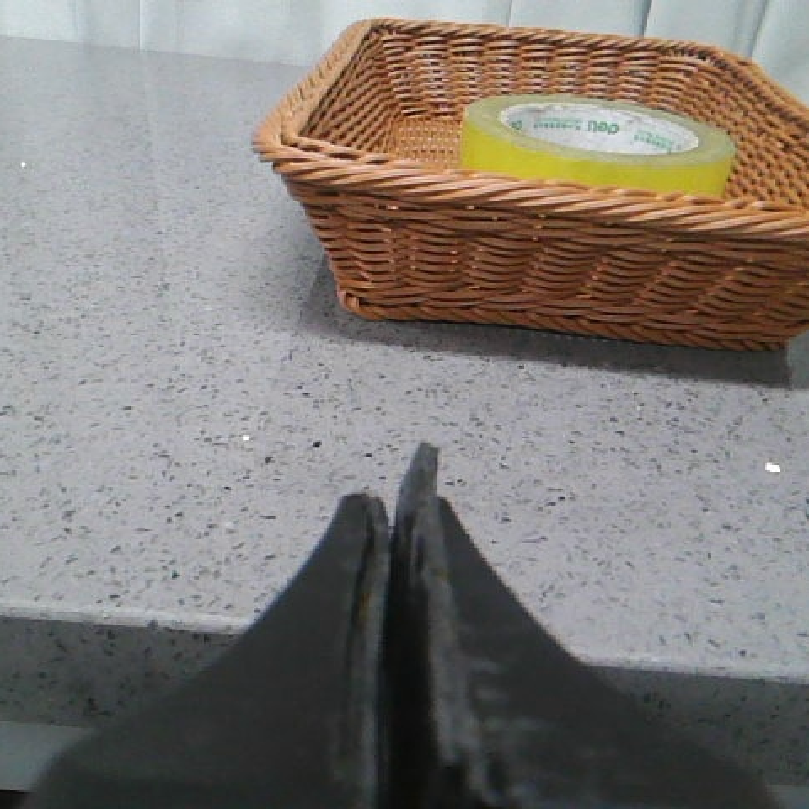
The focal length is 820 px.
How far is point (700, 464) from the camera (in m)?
0.250
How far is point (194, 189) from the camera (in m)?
0.426
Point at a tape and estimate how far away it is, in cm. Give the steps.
Location: (511, 142)
Edge pixels: (462, 126), (732, 157)
Span in the image = sqrt((732 - 462)^2 + (157 - 126)^2) = 272 px
Actual span ≈ 10.3 cm
Depth = focal length * actual span / span in the image = 820 * 10.3 / 272 = 31.1 cm
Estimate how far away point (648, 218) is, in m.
0.254
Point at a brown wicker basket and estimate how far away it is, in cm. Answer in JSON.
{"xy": [428, 240], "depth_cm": 27.5}
